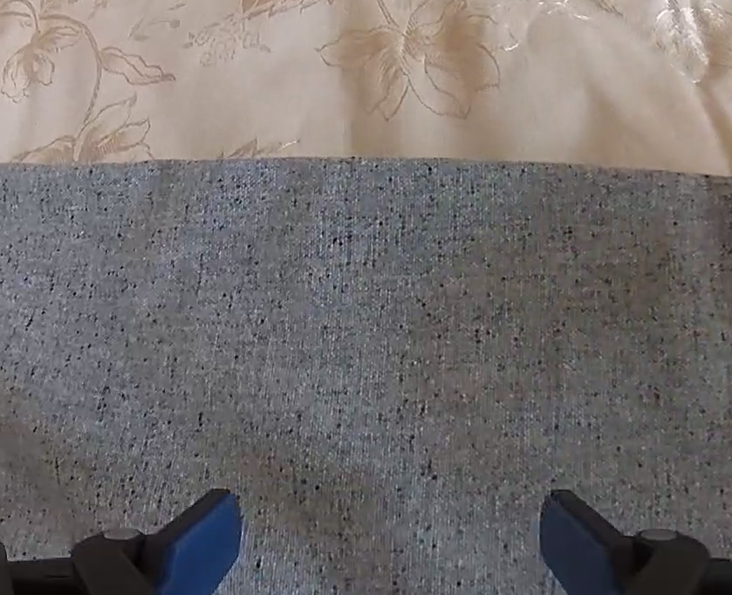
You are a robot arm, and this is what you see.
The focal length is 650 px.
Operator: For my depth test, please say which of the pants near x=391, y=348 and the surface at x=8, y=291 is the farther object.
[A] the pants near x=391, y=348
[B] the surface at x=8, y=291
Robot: [B] the surface at x=8, y=291
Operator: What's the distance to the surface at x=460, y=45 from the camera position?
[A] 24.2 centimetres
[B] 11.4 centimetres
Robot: [A] 24.2 centimetres
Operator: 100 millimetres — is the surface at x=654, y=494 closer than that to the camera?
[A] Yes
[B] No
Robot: [B] No
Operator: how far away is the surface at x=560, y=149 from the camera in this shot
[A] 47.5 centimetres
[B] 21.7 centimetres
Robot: [B] 21.7 centimetres
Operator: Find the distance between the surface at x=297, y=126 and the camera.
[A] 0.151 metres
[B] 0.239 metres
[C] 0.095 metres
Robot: [B] 0.239 metres
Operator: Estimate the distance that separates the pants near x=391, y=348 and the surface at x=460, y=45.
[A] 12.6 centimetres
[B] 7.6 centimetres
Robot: [A] 12.6 centimetres
